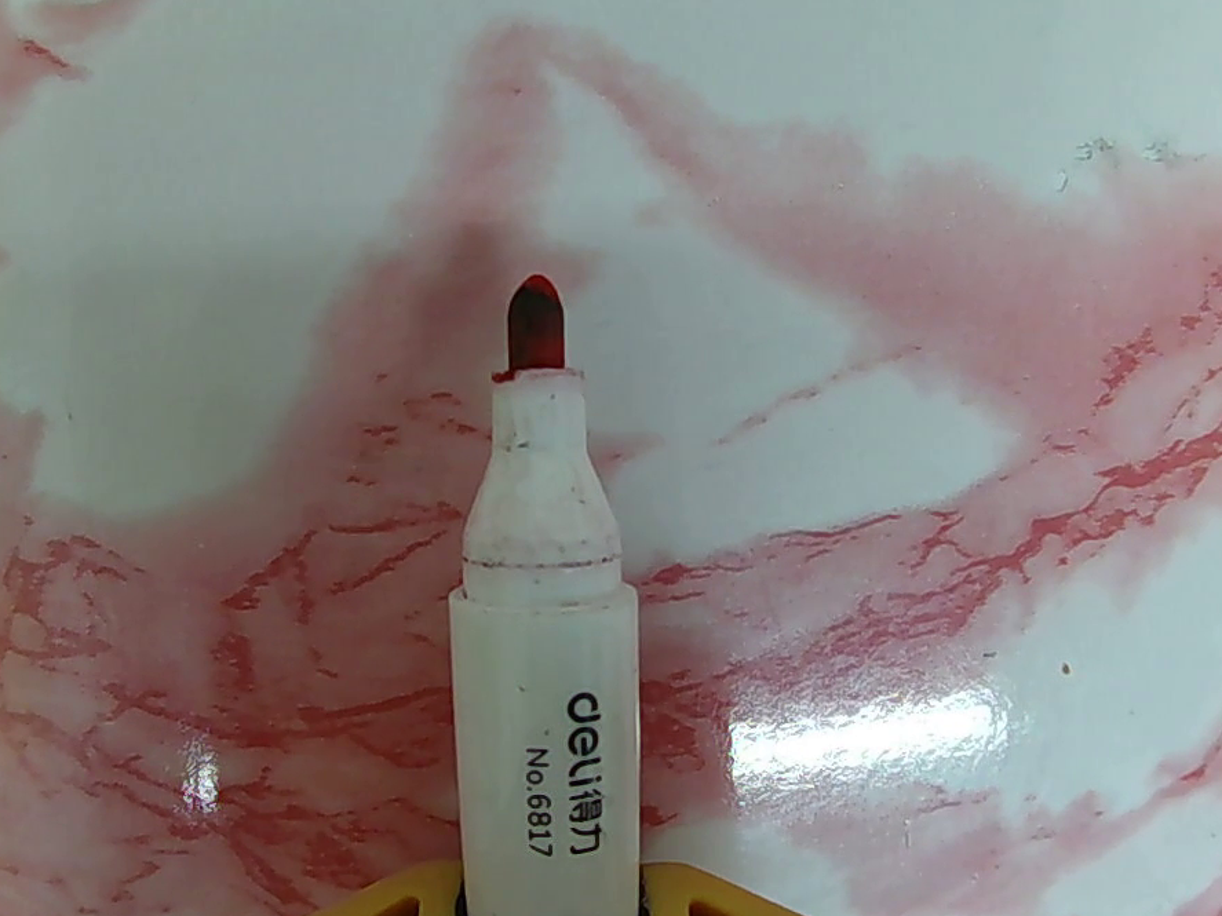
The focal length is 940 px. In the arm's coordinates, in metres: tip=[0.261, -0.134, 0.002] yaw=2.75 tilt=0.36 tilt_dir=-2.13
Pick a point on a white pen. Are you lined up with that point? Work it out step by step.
White pen: at (547, 670)
Spot straight below the gripper: (505, 870)
Offset right in the image ≈ 0.003 m
Offset up in the image ≈ 0.030 m
Image right, in the arm's axes = (cos(yaw), sin(yaw)) = (cos(2.75), sin(2.75)) = (-0.924, 0.382)
Image up, in the arm's axes = (-sin(yaw), cos(yaw)) = (-0.382, -0.924)
Move = offset right × image right + offset up × image up = 0.003 × (-0.924, 0.382) + 0.030 × (-0.382, -0.924) = (-0.014, -0.027) m
Goal = tip + move = (0.261, -0.134) + (-0.014, -0.027) = (0.247, -0.161) m
Length of the move = √((-0.014)² + (-0.027)²) = 0.030 m
Lined up (within 0.02 m)? 0.030 ≥ 0.02, so no
